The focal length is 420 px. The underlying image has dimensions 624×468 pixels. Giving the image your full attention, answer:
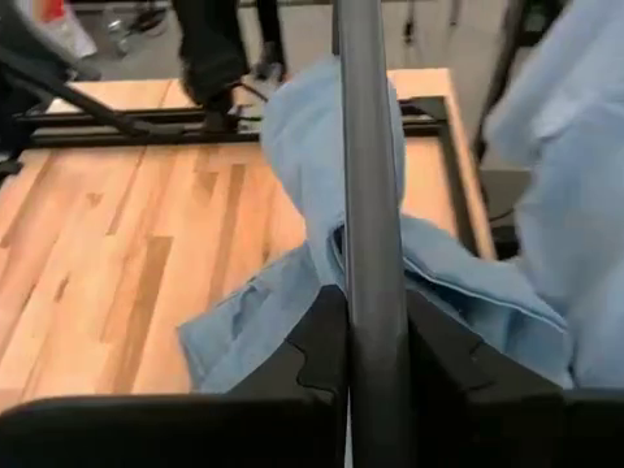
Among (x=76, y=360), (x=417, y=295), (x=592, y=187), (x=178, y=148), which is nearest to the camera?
(x=417, y=295)

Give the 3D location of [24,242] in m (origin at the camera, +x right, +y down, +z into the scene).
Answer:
(-0.425, 0.013, 0.635)

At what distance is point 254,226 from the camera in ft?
2.02

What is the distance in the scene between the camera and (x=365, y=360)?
0.268ft

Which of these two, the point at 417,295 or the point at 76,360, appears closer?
the point at 417,295

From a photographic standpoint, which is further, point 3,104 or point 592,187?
point 3,104

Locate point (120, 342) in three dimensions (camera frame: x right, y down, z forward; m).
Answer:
(-0.237, 0.135, 0.529)

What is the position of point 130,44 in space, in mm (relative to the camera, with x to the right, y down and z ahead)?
(-994, -1040, 2337)

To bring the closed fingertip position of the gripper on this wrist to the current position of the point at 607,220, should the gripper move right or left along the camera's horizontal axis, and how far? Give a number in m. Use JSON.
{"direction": "right", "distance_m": 0.238}

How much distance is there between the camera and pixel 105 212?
0.66 m

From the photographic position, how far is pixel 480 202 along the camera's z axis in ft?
1.96

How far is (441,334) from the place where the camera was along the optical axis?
7.6 cm

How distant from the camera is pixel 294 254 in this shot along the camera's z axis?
0.56m

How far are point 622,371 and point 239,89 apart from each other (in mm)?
682

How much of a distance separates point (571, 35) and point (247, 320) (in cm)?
44.3

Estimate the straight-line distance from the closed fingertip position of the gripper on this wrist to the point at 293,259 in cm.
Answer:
44.6

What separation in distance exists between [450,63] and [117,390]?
2.17 meters

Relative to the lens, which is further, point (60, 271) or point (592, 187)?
point (60, 271)

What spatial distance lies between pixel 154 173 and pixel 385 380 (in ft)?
2.25

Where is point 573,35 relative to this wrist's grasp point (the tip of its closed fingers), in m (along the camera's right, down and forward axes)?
(0.213, -0.191, 0.243)

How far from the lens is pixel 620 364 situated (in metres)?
0.35

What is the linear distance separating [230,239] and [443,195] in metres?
0.32

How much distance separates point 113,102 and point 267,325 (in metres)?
0.57

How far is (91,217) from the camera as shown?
651 mm

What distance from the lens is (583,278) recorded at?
388 millimetres

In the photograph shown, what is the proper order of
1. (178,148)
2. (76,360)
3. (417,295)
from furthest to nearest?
(178,148), (76,360), (417,295)

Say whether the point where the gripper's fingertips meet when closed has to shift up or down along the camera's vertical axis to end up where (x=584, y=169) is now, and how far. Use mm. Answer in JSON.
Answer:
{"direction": "up", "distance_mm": 76}
